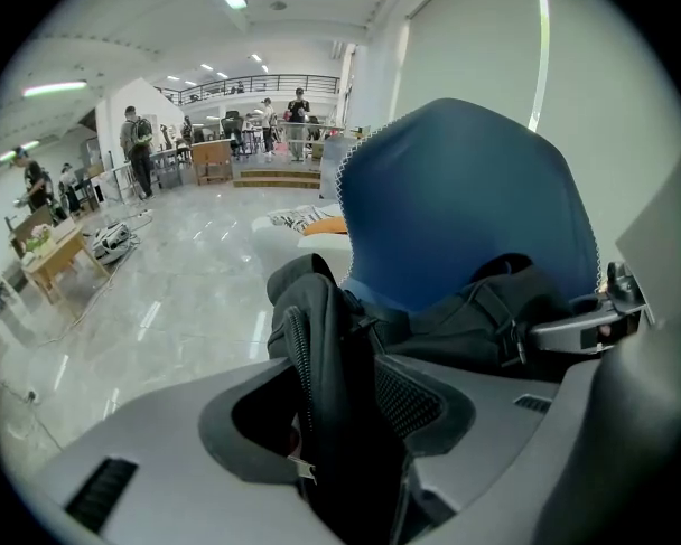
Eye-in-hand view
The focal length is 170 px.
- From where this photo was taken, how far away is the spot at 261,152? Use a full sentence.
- From where the picture was taken, the spot at 261,152 is about 390.1 centimetres away.
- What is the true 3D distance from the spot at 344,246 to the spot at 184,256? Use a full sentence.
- The real-world distance between the spot at 344,246 and the spot at 184,256 is approximately 118.6 centimetres.
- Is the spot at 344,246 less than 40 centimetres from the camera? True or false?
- False
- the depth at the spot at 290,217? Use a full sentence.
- From the viewpoint of this photo, the spot at 290,217 is 102.3 centimetres away.
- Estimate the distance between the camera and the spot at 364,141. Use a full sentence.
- Seen from the camera, the spot at 364,141 lies at a depth of 21.3 centimetres.
